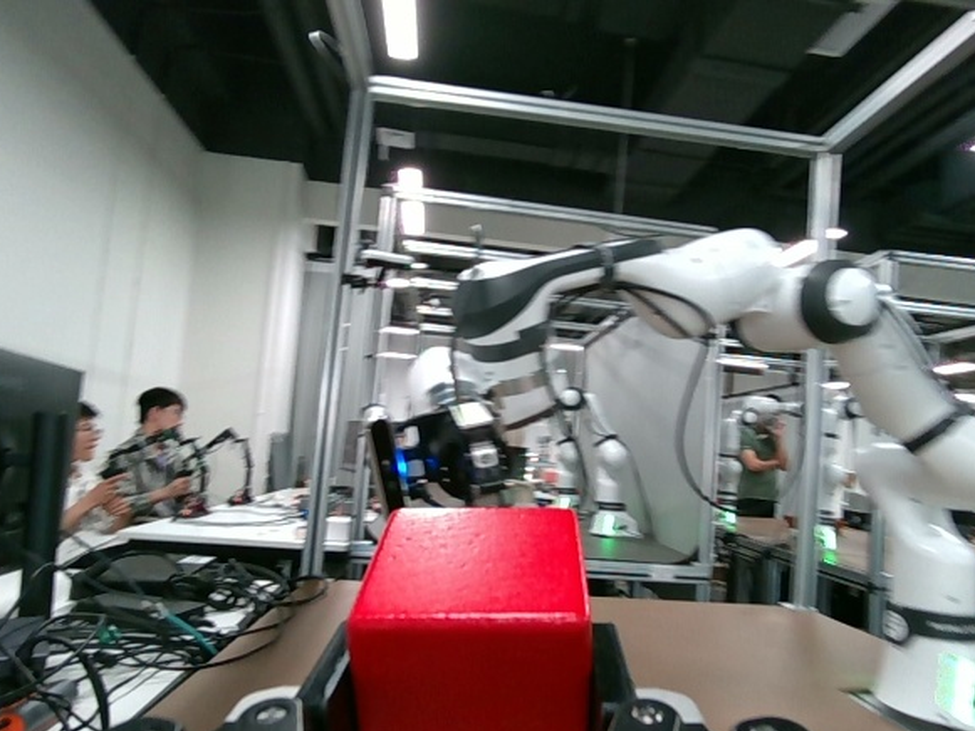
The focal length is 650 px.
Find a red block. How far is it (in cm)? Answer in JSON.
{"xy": [469, 624], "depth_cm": 12.1}
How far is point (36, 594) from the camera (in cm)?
89.4
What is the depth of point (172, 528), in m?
2.21
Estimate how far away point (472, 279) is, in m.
0.80
